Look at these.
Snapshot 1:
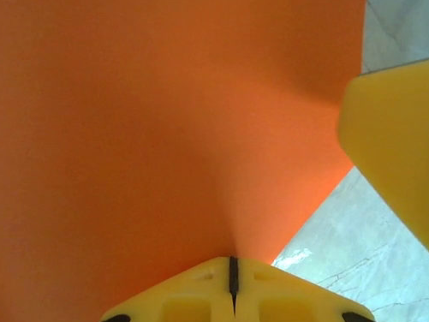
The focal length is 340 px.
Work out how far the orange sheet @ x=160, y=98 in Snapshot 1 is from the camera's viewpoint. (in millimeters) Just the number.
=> 71
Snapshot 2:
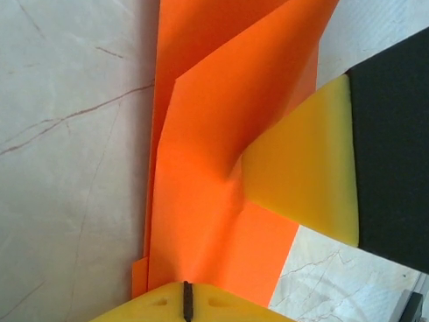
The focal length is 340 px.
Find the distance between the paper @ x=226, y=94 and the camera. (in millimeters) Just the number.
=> 95
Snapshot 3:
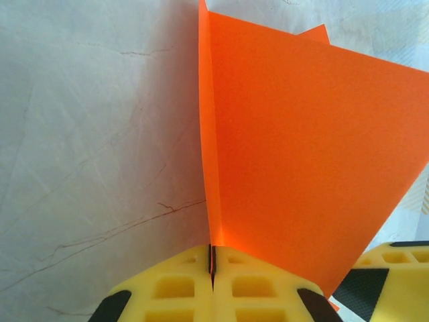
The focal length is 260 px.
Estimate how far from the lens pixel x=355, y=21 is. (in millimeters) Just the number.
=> 174
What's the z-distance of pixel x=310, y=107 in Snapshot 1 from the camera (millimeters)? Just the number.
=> 84
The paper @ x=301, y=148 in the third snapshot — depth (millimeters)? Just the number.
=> 103
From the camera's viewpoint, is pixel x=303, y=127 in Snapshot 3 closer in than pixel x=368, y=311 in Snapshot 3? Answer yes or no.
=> Yes
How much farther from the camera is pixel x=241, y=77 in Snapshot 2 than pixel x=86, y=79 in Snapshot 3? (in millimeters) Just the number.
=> 29
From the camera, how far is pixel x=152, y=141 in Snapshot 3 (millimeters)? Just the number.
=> 86
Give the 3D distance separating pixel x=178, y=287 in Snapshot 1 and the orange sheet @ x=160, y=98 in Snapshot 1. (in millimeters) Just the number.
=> 41
